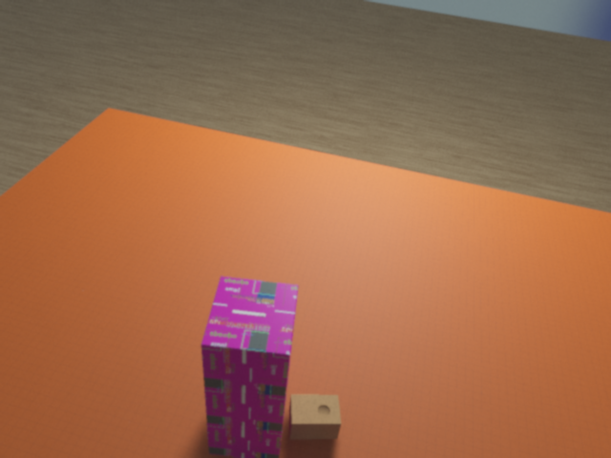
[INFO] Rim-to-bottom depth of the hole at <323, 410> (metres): 0.004
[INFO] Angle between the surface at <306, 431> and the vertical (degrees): 0
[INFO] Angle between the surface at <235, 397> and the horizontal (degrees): 90
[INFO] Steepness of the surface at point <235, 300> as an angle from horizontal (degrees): 0
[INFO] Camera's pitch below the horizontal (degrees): 40
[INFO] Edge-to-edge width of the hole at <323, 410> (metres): 0.016
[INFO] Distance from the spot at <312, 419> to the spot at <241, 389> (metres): 0.152
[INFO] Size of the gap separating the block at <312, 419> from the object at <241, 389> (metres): 0.006
